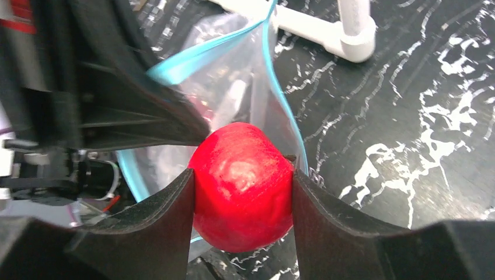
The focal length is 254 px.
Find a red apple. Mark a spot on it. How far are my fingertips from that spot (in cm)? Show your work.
Where the fingertips would meet: at (244, 175), depth ≈ 14.9 cm
Red apple: at (242, 192), depth ≈ 12.6 cm
Ahead = object depth − fingertip depth = 12.6 − 14.9 = -2.3 cm
Right of the fingertips ≈ -0.1 cm
Down from the fingertips ≈ 0.6 cm
Total distance = √(ahead² + right² + down²) = √((-2.3)² + (-0.1)² + 0.6²) = 2.4 cm
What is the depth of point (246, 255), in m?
0.298
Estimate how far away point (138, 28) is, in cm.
13.9
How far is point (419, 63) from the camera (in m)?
0.262
